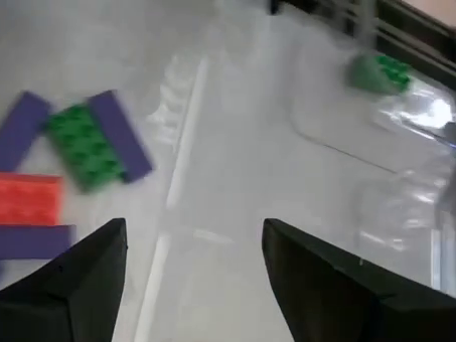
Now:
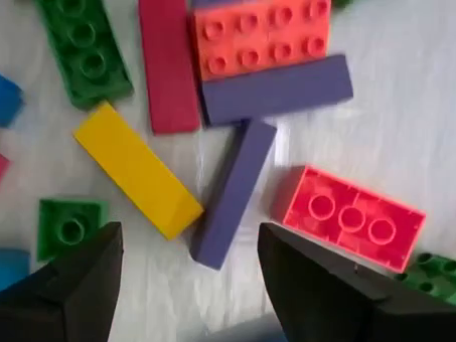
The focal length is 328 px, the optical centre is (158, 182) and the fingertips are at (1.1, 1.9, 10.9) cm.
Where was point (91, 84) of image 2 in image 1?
out of view
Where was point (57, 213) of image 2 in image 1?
out of view
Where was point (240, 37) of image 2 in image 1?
out of view
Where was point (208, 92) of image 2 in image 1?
out of view
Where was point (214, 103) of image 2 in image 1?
out of view
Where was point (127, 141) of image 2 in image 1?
out of view
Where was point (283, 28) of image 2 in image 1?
[22, 202]
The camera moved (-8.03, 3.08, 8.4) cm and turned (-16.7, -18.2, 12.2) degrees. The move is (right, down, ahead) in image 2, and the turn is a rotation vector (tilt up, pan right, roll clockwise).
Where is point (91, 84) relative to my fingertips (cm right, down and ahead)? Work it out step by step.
Match in image 1: out of view, so can't triangulate
Estimated depth ≈ 16.4 cm
Right of the camera = (x - centre x) × depth / focal length = (91 - 158) × 16.4 / 328 = -3.3 cm
Down from the camera = (y - centre y) × depth / focal length = (84 - 182) × 16.4 / 328 = -4.9 cm
Offset = (right, down, depth) - fingertips = (-3.3, -4.9, 16.4) - (1.1, 1.9, 10.9) = (-4.4, -6.8, 5.5) cm
Is that point where the fingertips would close? no
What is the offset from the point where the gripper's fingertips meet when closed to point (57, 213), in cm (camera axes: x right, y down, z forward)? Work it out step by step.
Match in image 1: out of view, so can't triangulate
Estimated depth ≈ 16.5 cm
Right of the camera = (x - centre x) × depth / focal length = (57 - 158) × 16.5 / 328 = -5.1 cm
Down from the camera = (y - centre y) × depth / focal length = (213 - 182) × 16.5 / 328 = 1.6 cm
Offset = (right, down, depth) - fingertips = (-5.1, 1.6, 16.5) - (1.1, 1.9, 10.9) = (-6.2, -0.3, 5.6) cm
Is that point where the fingertips would close? no
